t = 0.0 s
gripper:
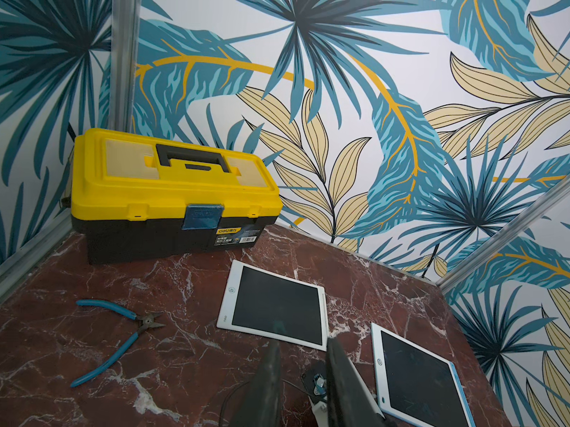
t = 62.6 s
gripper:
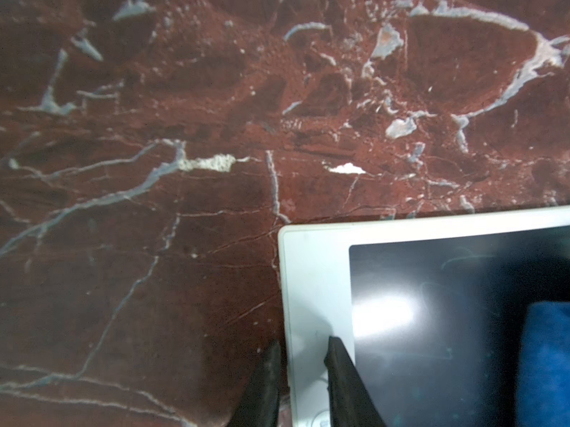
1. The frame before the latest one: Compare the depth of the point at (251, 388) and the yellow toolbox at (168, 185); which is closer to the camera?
It looks like the point at (251, 388) is nearer.
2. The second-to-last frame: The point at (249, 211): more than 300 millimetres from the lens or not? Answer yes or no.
yes
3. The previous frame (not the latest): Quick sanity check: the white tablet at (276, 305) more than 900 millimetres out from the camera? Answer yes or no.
no
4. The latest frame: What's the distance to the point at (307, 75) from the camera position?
Roughly 92 millimetres.
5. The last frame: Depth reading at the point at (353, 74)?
Estimated at 92 millimetres.
